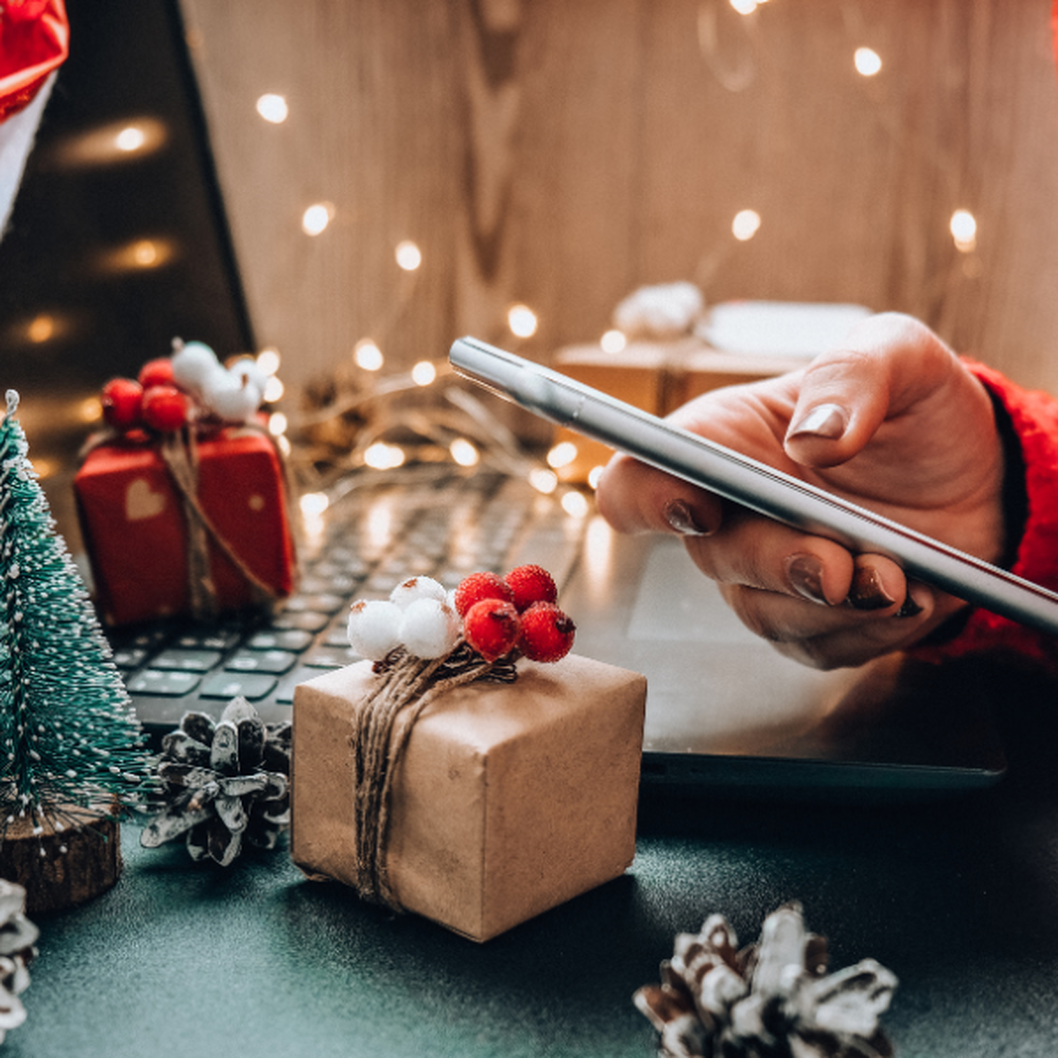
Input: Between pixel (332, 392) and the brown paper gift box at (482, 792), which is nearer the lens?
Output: brown paper gift box at (482, 792)
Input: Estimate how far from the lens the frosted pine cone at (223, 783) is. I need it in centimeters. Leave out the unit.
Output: 34.4
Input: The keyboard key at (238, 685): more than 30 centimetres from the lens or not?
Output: Yes
